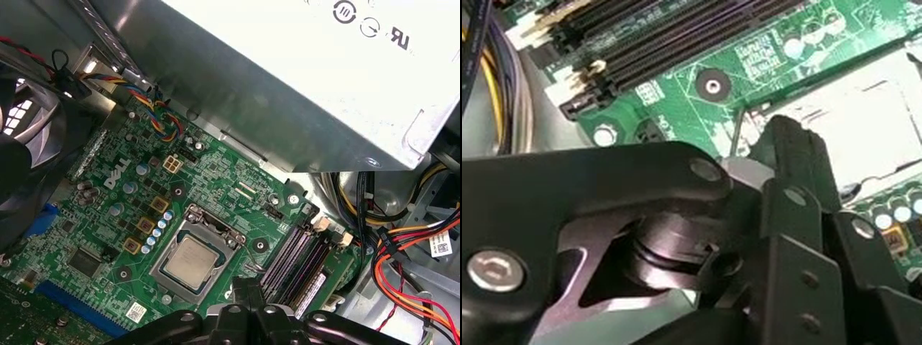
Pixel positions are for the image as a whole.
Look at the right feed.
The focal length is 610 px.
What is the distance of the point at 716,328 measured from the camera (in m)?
0.084

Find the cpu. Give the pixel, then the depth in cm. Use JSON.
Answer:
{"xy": [871, 129], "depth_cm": 20.7}

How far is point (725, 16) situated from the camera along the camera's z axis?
0.648ft

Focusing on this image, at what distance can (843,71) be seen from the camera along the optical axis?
0.203 m

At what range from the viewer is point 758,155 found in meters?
0.150

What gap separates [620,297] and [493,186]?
0.106 ft

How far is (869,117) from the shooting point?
0.206 meters

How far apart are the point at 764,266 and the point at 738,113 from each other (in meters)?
0.130

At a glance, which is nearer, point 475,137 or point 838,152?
point 838,152

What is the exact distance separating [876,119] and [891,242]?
49mm

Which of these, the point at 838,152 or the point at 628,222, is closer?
the point at 628,222

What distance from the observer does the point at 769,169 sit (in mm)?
137

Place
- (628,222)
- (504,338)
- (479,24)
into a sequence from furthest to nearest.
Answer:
(479,24), (628,222), (504,338)

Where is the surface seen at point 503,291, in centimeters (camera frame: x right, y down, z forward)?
(-2.2, 1.4, 7.2)

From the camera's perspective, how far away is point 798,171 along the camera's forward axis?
14.0 centimetres

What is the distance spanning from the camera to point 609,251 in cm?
11.4

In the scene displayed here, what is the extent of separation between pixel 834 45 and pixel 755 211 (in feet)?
0.339

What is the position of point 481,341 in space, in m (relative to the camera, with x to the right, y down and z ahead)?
(-0.024, 0.019, 0.071)
